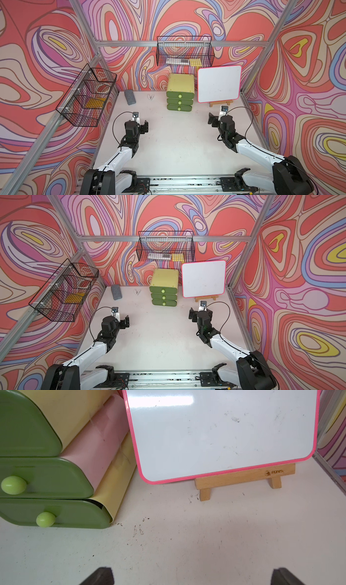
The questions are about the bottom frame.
the pink-rimmed whiteboard at <220, 407> target offset from the jaw tips (cm; use signs: + is left and down and forward): (-4.2, -6.8, +25.4)
the wooden easel at <245, 479> left-right offset from the jaws (cm; use signs: + is left): -9.3
fingertip advance needed to reach the wooden easel at <245, 479> (cm): 21.9
